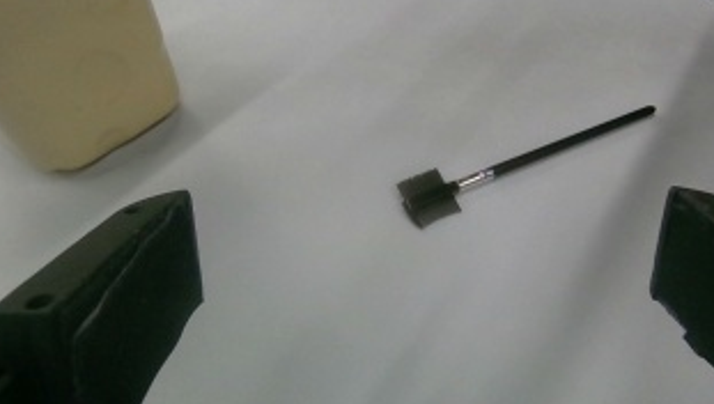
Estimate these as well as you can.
Please report the distance between the lens and the point at (460, 262). Use m. Format: JSON -> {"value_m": 0.219}
What's the additional depth of the point at (278, 99) compared with the point at (469, 272) in m? Format: JSON -> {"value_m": 0.067}
Checking: how far is the point at (462, 223) from my camera right now in m? Format: JSON -> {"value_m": 0.232}
The point at (591, 14) — depth in m? Format: JSON -> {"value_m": 0.337}
Depth of the point at (398, 83) from the viewer in m? Format: JSON -> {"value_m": 0.292}
What's the range from the camera to the point at (3, 157) in m? Format: JSON -> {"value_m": 0.258}
